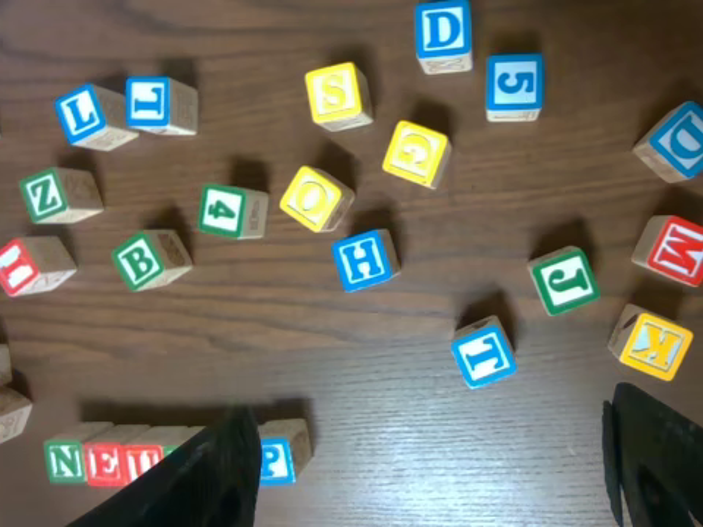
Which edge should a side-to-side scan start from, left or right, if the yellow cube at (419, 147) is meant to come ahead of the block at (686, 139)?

left

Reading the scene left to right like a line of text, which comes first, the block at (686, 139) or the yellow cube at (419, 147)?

the yellow cube

